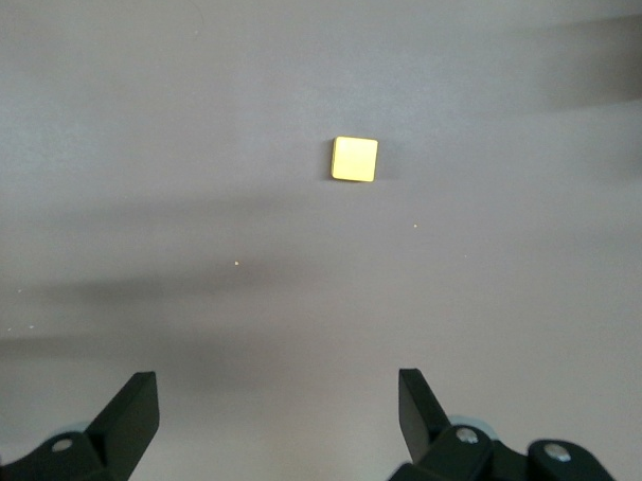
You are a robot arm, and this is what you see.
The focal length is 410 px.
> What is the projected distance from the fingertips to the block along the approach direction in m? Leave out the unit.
0.339
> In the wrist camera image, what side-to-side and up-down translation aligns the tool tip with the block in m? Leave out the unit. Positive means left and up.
(-0.071, 0.100)
